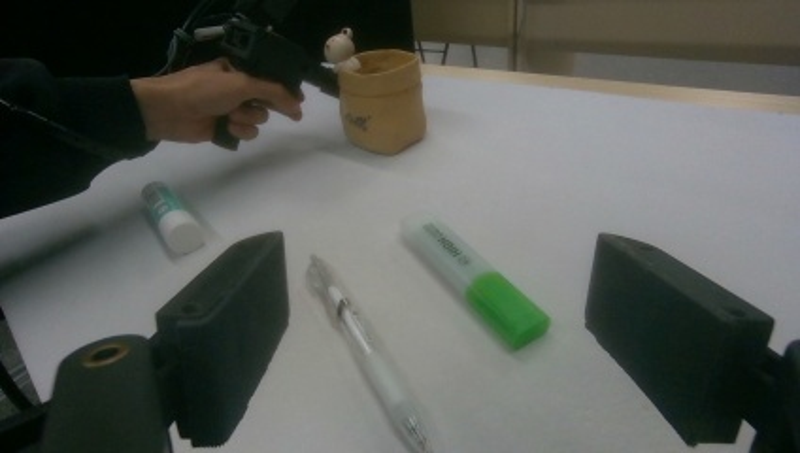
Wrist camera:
Tell me if the green highlighter would slide into a 1.1 centimeters opening without touching the sides.
Answer:
No
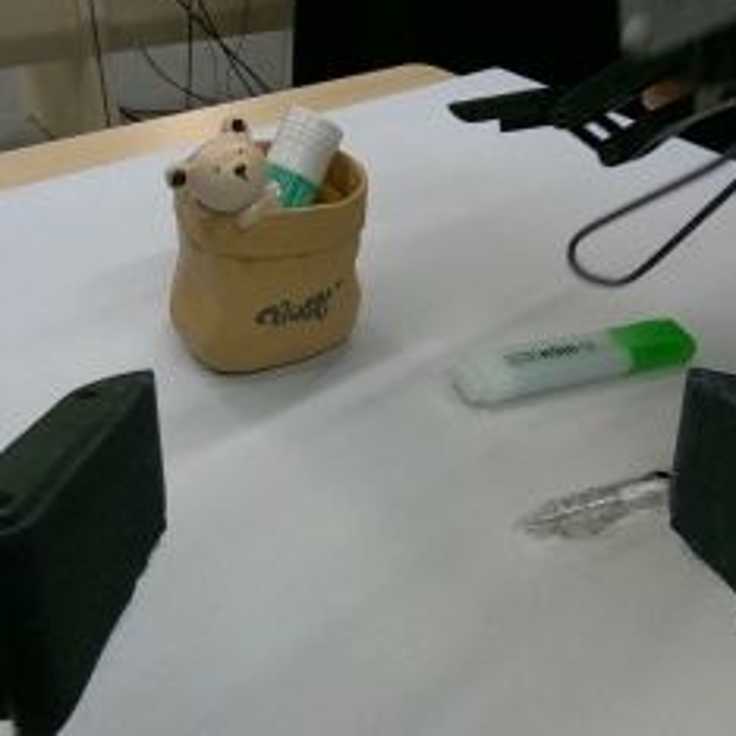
Tell me if the white highlighter would slide into a 1 centimeter opening without touching the sides.
Answer:
No
